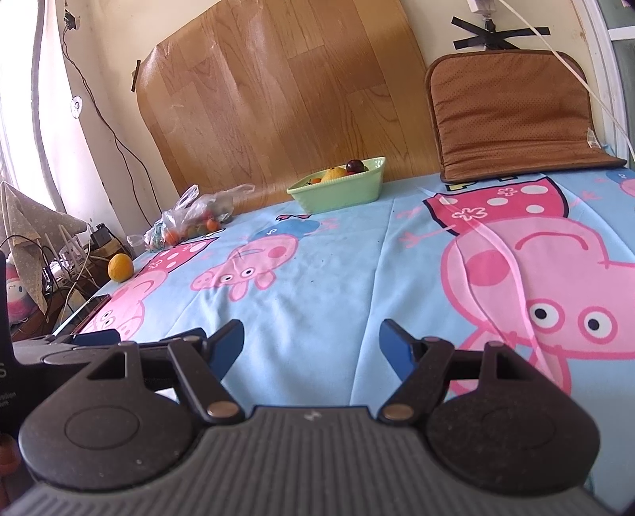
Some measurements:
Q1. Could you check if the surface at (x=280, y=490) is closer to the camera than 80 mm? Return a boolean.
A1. true

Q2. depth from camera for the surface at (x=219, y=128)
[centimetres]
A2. 66 cm

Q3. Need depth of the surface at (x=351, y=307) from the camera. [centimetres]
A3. 24 cm

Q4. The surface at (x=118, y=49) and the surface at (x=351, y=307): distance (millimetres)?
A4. 1005 mm

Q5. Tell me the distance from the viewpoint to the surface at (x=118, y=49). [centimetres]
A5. 61 cm

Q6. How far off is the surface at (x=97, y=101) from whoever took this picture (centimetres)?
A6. 67 cm

